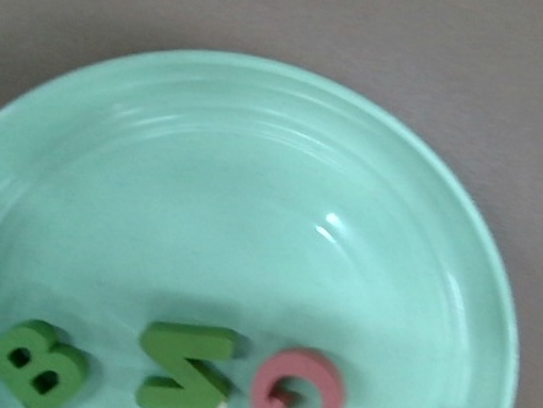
Judging by eye, the spot at pixel (501, 394) is 0.17 m from the camera.
A string stretched from the spot at pixel (430, 294) to the spot at pixel (513, 163) would measure 0.05 m.
The z-distance from the camera to the spot at pixel (170, 15) is 0.18 m.
Relative to the camera, the spot at pixel (430, 193) sits at a depth of 0.17 m.
